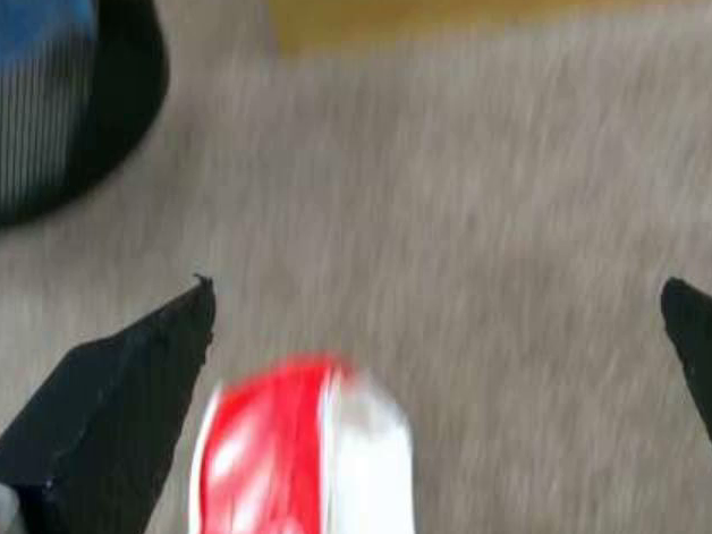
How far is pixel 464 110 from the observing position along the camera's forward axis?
17.12 inches

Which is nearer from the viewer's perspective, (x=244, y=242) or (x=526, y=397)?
(x=526, y=397)

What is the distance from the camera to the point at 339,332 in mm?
350

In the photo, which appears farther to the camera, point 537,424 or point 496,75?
point 496,75

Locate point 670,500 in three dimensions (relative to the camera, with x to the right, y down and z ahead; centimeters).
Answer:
(14.8, 8.2, 24.4)

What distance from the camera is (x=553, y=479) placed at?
0.265m

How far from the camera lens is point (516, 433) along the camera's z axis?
0.927 ft

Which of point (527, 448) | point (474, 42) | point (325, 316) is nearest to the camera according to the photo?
point (527, 448)

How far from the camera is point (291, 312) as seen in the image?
367 mm

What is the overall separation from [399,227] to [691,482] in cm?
21.3

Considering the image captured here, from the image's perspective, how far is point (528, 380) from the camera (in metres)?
0.298

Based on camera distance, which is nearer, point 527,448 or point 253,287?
point 527,448

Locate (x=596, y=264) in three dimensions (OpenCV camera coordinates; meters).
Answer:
(0.147, -0.001, 0.326)

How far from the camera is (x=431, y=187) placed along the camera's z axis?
0.398 m

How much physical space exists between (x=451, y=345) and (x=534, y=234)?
83mm

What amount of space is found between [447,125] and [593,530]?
0.256 m

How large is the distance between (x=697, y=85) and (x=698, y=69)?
0.015m

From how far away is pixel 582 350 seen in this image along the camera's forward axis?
298mm

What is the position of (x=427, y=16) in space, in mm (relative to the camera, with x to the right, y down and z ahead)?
(65, -167, 493)

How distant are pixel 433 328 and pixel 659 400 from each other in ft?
0.421

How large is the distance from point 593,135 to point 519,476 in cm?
20.8

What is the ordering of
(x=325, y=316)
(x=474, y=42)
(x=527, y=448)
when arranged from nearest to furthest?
(x=527, y=448)
(x=325, y=316)
(x=474, y=42)

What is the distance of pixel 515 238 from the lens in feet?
1.162
